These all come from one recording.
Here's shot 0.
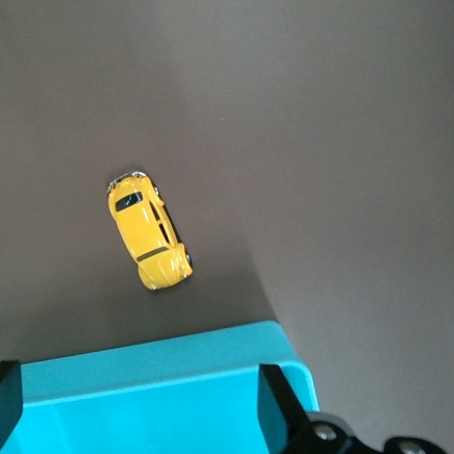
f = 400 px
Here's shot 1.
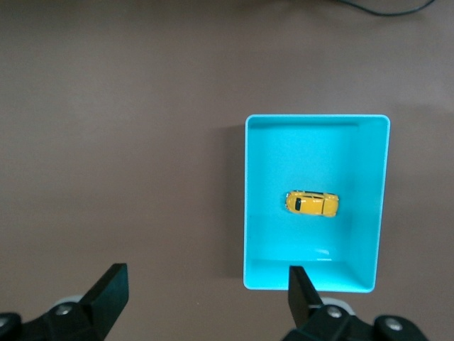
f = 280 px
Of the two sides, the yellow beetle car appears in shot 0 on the left.
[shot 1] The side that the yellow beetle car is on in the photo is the right.
